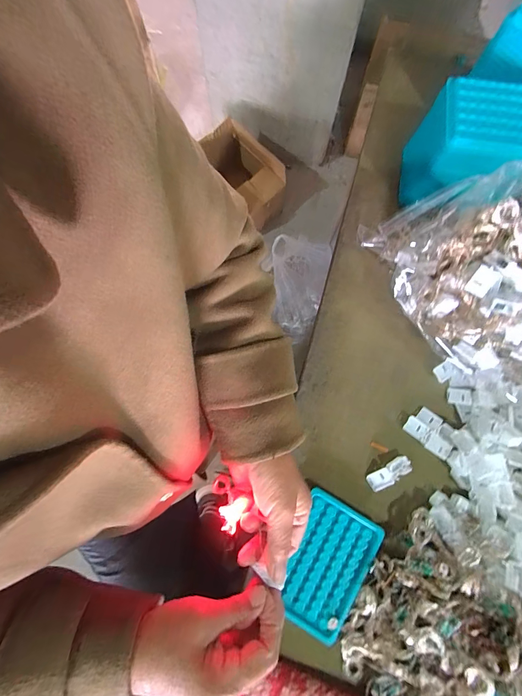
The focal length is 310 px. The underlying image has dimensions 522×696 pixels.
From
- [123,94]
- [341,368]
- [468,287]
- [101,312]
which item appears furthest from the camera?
[341,368]

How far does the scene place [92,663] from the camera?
22.3 cm

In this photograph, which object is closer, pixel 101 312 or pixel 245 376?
pixel 101 312

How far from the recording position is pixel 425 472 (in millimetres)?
384

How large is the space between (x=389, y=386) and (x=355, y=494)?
14.0cm

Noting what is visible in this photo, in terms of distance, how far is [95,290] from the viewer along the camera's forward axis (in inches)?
6.51

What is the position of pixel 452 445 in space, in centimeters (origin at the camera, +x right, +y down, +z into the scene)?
(22.9, 11.7, 37.5)

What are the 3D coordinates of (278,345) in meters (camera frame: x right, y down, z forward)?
(0.017, -0.002, 0.304)

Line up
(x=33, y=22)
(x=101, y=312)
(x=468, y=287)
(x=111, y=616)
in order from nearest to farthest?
(x=33, y=22), (x=101, y=312), (x=111, y=616), (x=468, y=287)

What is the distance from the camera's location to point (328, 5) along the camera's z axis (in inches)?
29.71

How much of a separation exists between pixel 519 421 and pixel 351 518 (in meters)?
0.225

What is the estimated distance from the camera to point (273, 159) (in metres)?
1.046

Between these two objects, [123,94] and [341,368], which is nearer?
[123,94]

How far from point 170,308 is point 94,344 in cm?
5.2

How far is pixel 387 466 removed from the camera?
375 mm

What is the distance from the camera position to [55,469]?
17.0 cm

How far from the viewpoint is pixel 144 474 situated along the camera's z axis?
0.239 meters

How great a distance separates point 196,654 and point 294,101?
1.283 m

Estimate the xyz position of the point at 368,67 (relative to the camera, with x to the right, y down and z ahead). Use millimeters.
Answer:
(332, -864, 968)

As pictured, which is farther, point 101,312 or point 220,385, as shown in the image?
point 220,385

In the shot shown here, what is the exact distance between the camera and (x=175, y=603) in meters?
0.253

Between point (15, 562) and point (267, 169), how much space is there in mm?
1160

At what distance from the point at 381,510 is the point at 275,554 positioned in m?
0.171
